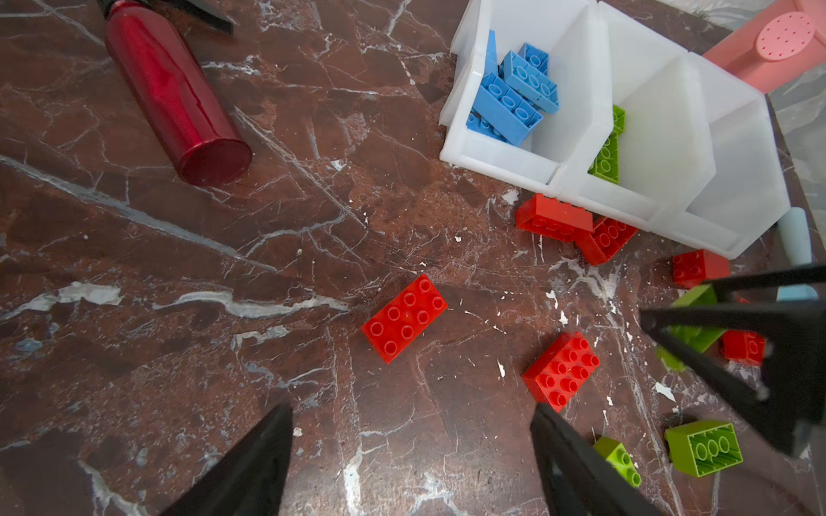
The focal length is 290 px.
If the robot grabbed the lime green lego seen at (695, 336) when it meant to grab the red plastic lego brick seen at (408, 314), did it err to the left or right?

right

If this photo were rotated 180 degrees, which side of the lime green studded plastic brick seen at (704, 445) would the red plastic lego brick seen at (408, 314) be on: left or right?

right

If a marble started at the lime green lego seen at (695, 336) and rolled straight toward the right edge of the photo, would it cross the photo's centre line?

no

